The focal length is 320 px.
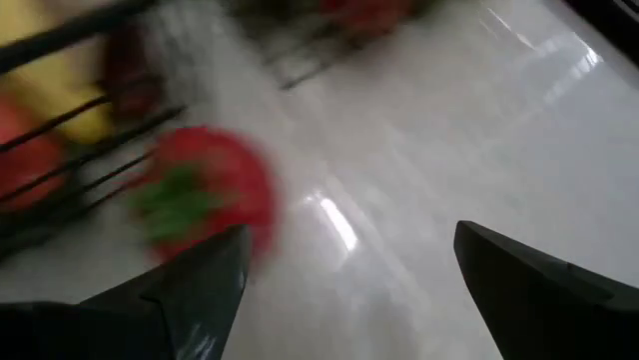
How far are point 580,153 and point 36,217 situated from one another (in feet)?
1.126

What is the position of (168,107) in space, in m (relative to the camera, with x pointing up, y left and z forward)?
(0.050, 0.103, 0.218)

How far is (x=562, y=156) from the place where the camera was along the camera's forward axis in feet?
0.722

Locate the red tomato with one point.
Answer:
(205,190)

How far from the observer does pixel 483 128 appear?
0.226m

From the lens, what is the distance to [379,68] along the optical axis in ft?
0.788

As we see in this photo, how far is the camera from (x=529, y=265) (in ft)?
0.238

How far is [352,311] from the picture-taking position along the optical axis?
0.181 m

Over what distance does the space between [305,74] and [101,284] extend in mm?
184

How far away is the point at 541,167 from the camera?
0.217 m

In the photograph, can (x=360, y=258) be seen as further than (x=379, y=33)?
No

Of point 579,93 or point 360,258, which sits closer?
point 360,258

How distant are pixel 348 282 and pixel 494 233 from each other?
10.7 cm

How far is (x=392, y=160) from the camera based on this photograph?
0.703ft

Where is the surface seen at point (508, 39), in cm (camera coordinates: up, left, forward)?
(11.3, -14.9, 25.5)

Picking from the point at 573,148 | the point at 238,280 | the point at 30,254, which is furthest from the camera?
the point at 573,148

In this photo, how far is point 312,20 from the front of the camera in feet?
0.828

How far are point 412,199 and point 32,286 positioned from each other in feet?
0.736
